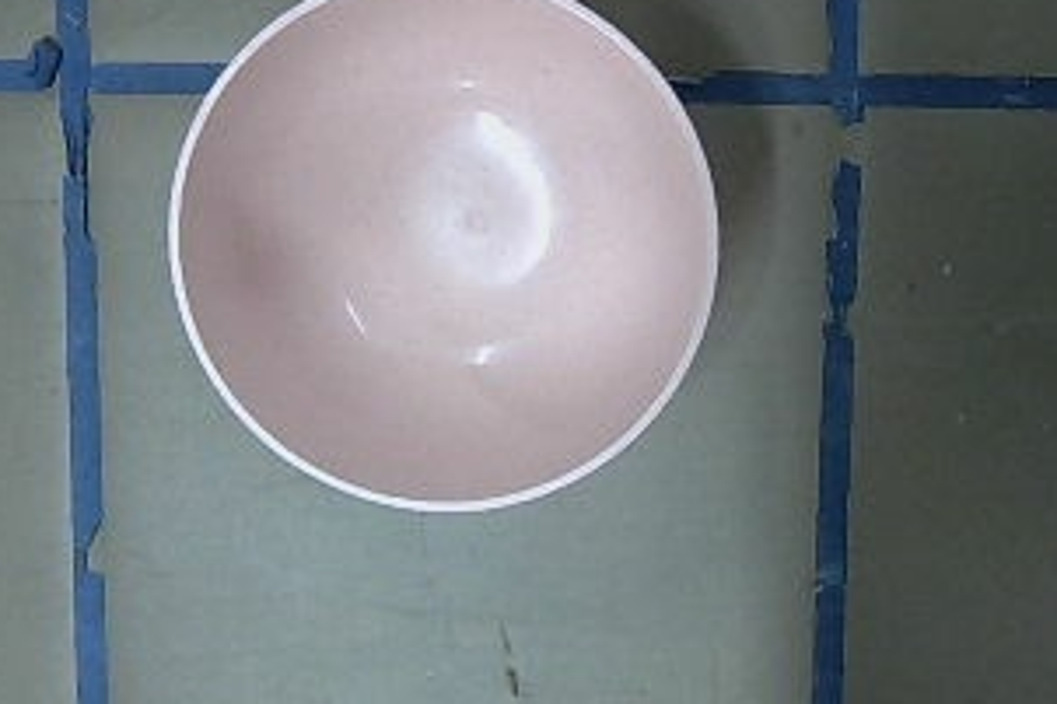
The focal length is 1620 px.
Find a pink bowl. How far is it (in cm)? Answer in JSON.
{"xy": [446, 239], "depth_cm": 50.1}
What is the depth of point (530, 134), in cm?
49.6
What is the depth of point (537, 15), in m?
0.444
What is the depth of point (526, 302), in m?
0.501
